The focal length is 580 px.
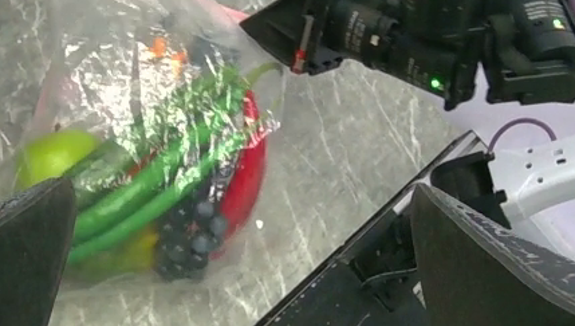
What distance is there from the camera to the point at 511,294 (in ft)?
0.301

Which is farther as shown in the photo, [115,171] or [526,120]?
[526,120]

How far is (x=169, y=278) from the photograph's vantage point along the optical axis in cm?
51.7

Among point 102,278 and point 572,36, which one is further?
point 102,278

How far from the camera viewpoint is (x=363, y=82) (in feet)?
2.754

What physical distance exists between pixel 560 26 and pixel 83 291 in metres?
0.414

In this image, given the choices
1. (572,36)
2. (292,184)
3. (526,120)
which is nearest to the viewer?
(572,36)

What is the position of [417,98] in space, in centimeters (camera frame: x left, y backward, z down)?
(-19.9, -89.2, -10.0)

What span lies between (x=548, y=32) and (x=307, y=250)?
1.102ft

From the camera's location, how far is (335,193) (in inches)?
27.27

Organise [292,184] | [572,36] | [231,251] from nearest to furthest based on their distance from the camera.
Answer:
[572,36], [231,251], [292,184]

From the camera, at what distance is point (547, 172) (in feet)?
1.861

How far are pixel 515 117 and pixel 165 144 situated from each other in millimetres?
620

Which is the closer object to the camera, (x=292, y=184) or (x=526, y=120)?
(x=292, y=184)

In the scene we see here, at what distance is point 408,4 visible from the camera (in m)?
0.384

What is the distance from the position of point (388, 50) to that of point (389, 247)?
296 mm

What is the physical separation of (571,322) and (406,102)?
81.7cm

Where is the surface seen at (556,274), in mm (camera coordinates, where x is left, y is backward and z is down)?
(-41, -91, 17)

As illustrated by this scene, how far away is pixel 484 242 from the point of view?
104 millimetres

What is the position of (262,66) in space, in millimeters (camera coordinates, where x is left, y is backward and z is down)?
(23, -506, -86)

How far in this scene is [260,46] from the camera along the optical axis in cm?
51.4

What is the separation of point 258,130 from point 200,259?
117mm

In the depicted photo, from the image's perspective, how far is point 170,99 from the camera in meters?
0.442
